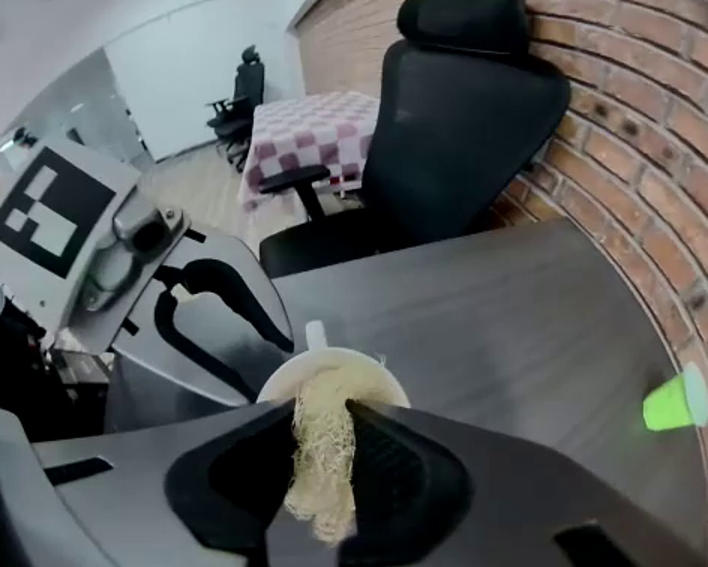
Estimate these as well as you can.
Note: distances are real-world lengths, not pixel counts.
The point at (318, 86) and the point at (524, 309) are 277.7 centimetres apart.
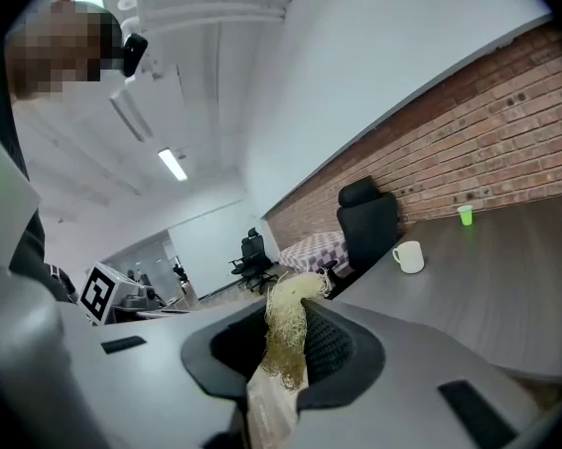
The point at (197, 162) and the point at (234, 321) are 427.0 centimetres apart.
